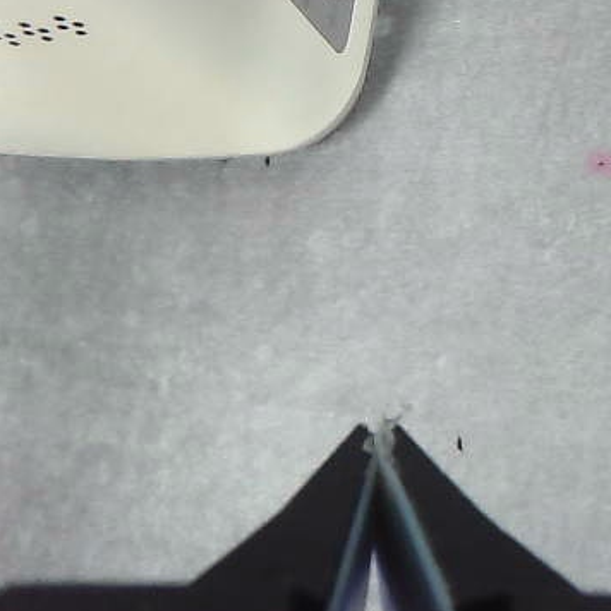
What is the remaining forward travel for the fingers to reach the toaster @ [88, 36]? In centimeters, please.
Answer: 14.3 centimetres along the approach axis.
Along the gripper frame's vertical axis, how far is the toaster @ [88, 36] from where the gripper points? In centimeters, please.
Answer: Jog 5.8 centimetres up.
